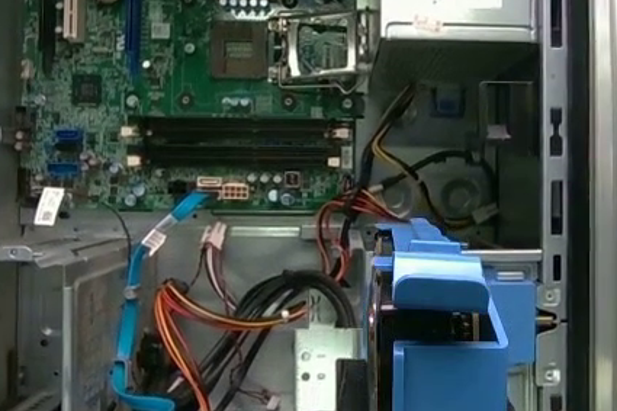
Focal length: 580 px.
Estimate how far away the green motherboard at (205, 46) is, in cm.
42.6
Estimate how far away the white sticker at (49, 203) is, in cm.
35.7
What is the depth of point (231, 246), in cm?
43.1
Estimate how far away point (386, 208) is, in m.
0.39
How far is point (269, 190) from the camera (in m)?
0.42
